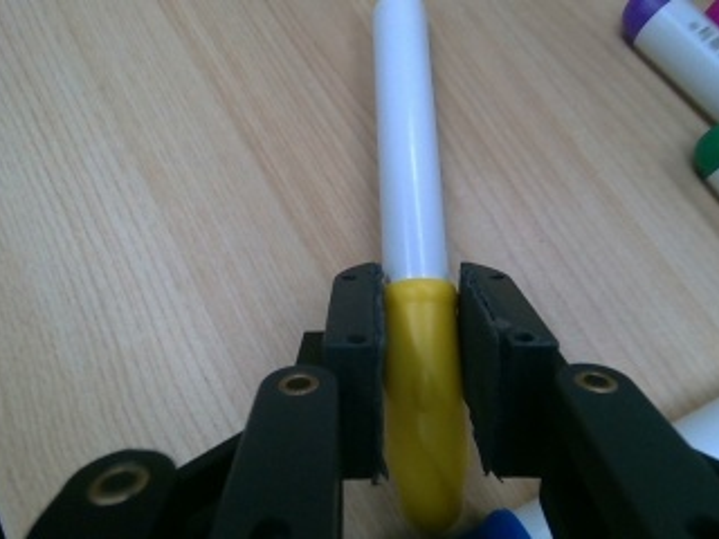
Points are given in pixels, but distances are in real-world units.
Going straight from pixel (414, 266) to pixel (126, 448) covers 7.3 cm.
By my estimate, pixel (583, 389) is 6.5 cm from the camera.
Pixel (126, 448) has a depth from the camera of 10.6 cm.
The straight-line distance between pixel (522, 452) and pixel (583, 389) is 1.6 cm.
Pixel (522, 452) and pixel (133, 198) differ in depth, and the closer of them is pixel (522, 452).
